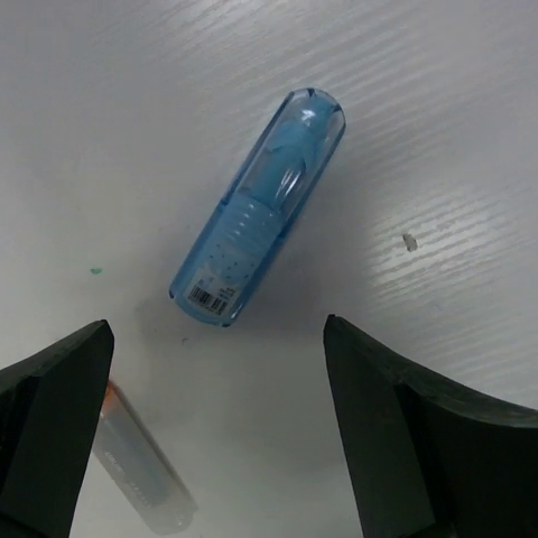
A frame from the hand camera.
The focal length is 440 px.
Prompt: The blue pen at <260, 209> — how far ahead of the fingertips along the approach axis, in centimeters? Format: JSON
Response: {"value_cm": 2.7}

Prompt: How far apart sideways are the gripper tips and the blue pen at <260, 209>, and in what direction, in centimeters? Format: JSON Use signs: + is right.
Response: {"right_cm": 1.4}

